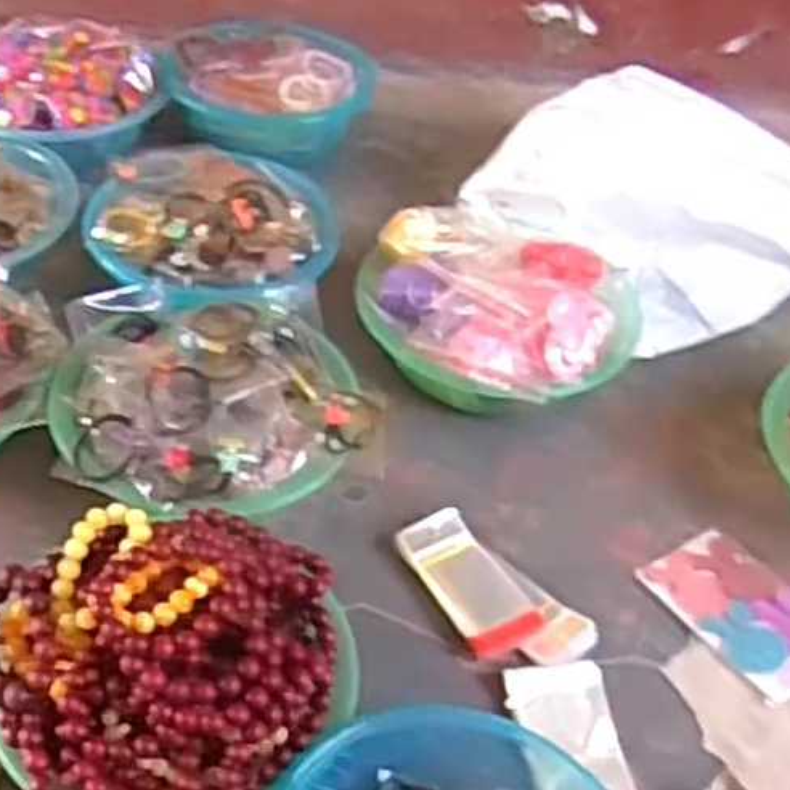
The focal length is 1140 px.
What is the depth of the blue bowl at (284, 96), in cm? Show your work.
Endpoints: (170, 90), (374, 90)
Real size ≈ 22.0 cm
Apparent size = 374 - 170 = 204 px
Distance from the camera = focal length * real size / apparent size = 1140 * 22.0 / 204 = 122.9 cm
